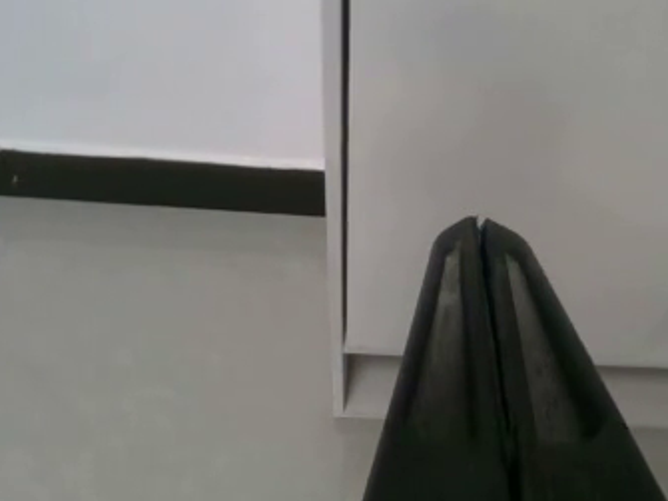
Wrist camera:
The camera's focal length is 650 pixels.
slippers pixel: no slippers in this image
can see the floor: yes
